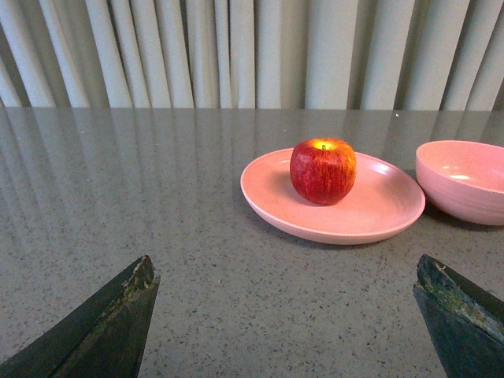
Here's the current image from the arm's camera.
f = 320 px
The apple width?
2.6 in
